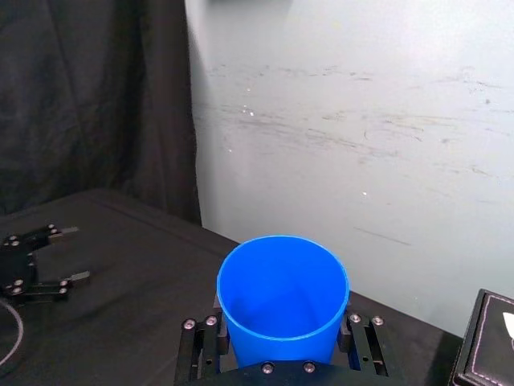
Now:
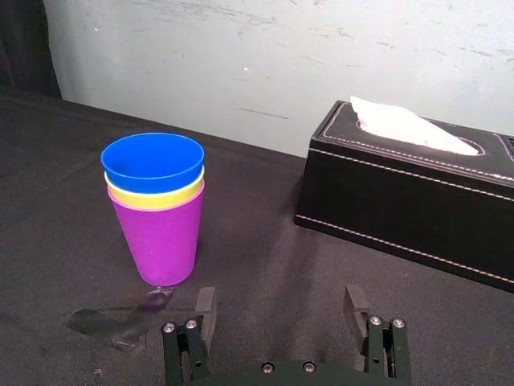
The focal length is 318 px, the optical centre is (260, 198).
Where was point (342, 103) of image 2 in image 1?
[488, 295]
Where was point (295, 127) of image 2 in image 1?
[418, 254]
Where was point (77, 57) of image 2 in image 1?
[213, 170]
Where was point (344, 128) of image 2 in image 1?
[496, 358]
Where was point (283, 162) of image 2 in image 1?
[411, 333]
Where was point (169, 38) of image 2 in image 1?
[292, 161]
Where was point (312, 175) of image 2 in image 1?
out of view
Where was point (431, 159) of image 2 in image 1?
out of view
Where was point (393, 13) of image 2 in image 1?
out of view
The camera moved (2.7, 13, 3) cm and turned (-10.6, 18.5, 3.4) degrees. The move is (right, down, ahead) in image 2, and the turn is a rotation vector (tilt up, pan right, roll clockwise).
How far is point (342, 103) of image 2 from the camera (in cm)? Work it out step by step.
In image 1: (488, 295)
Lens distortion: small
Without the rotation = (488, 295) rotated by (10.6, -18.5, -3.4) degrees = (356, 215)
Parallax in y = 215 − 103 = 112 px
Pixels from centre = 215 − 198 = 17 px
Depth = (focal length × move down − pixels from centre × move ahead) ÷ parallax = (318 × 13 − 17 × 3) ÷ 112 = (4134 − 51) ÷ 112 = 4083 ÷ 112 = 36.5 cm
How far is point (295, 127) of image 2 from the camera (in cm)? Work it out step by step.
In image 1: (418, 254)
Lens distortion: small
Without the rotation = (418, 254) rotated by (10.6, -18.5, -3.4) degrees = (304, 186)
Parallax in y = 186 − 127 = 59 px
Pixels from centre = 186 − 198 = -12 px
Depth = (focal length × move down − pixels from centre × move ahead) ÷ parallax = (318 × 13 − (-12) × 3) ÷ 59 = (4134 − (-36)) ÷ 59 = 4170 ÷ 59 = 70.7 cm
